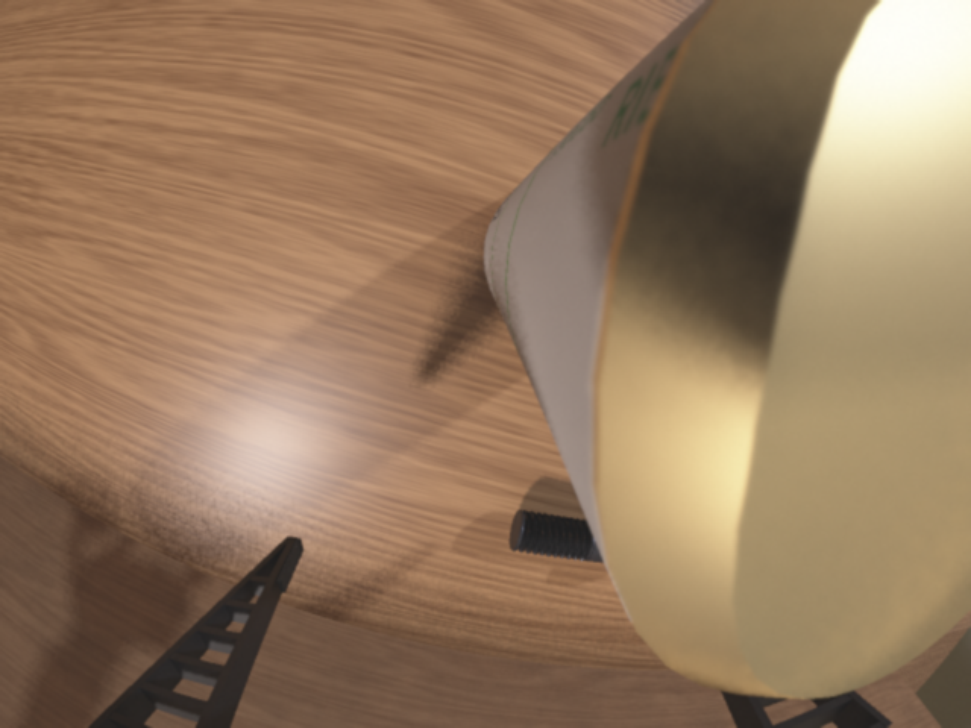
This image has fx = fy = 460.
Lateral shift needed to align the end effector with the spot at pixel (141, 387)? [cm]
Left: 13.3 centimeters.
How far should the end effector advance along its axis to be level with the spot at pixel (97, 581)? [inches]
5.6 inches.
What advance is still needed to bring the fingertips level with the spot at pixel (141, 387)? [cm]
5.4 centimeters.
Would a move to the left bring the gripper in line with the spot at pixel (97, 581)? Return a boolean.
True
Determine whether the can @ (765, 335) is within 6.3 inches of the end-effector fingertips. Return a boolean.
True
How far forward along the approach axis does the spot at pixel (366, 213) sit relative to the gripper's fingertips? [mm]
57 millimeters.
